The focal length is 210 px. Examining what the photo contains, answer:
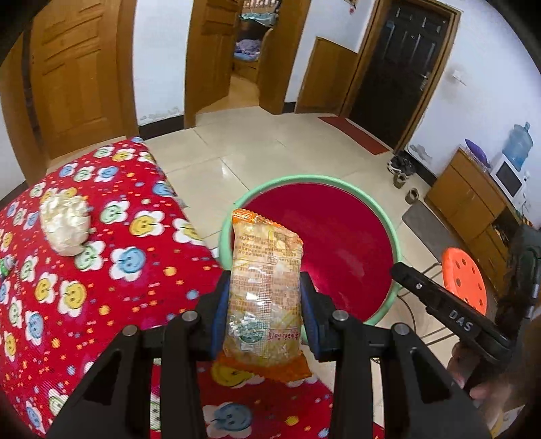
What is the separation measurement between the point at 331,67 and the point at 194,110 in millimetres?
1453

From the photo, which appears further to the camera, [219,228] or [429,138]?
[429,138]

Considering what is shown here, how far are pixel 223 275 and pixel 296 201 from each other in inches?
9.91

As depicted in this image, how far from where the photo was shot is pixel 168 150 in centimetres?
118.2

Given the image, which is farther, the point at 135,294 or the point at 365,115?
the point at 365,115

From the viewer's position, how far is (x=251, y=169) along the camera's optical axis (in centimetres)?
119.7

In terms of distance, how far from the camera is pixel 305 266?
17.66 inches

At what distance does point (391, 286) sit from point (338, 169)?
130.3 cm

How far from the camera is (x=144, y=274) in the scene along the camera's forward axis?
0.155 meters

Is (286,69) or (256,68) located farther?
(256,68)

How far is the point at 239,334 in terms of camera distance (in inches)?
3.37

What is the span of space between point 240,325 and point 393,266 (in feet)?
0.529

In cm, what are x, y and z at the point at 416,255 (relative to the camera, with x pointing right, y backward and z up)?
(88.3, -99.7, -18.6)

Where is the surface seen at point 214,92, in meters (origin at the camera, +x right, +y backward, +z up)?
(-0.531, -1.736, 1.315)

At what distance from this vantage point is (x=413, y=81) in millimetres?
1384

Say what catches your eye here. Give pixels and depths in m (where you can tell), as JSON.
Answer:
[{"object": "crumpled white paper ball", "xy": [66, 224]}, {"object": "orange stool", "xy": [464, 279]}, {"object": "red flowered tablecloth", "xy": [101, 269], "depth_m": 0.145}, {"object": "microwave", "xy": [508, 177]}, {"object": "orange snack packet", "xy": [265, 291], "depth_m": 0.100}, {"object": "green-rimmed red basin", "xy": [338, 237], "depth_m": 0.362}]

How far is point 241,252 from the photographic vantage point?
11.2 cm

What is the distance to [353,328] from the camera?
67 millimetres
